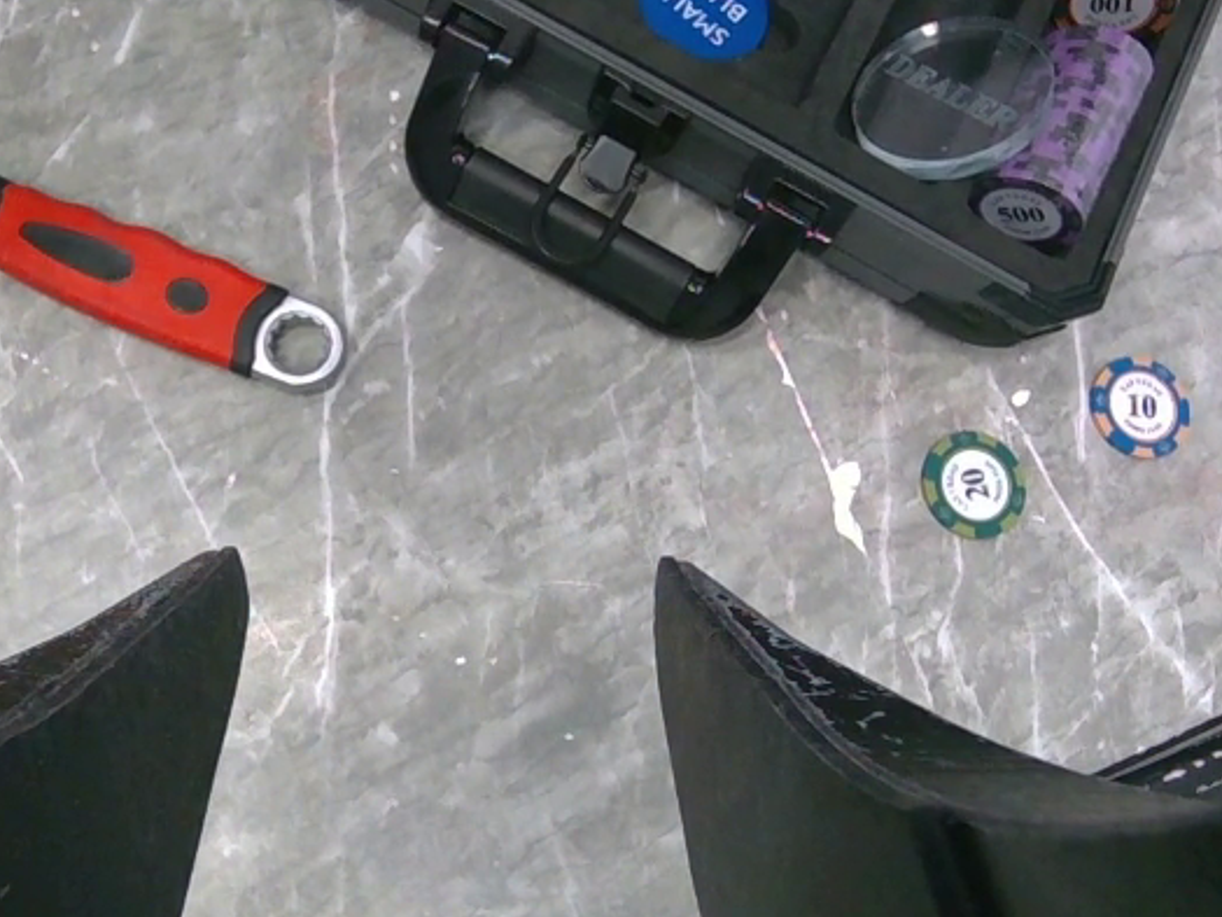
grip width for the green chip at [973, 477]: 0.041 m
direct distance the case at [528, 17]–the green chip at [973, 477]: 0.228 m
the case at [528, 17] distance to camera: 0.329 m
the green chip at [973, 477] depth estimate: 0.370 m
